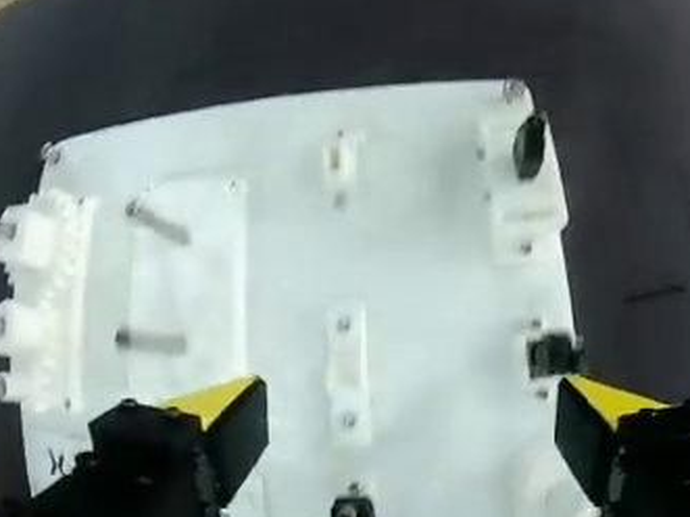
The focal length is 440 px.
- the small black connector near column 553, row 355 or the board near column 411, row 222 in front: small black connector
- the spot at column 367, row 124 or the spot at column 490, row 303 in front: spot at column 490, row 303
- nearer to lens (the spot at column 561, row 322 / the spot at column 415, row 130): spot at column 561, row 322
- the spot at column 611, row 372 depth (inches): 6.4
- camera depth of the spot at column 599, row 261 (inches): 6.9
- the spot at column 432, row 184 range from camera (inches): 7.5
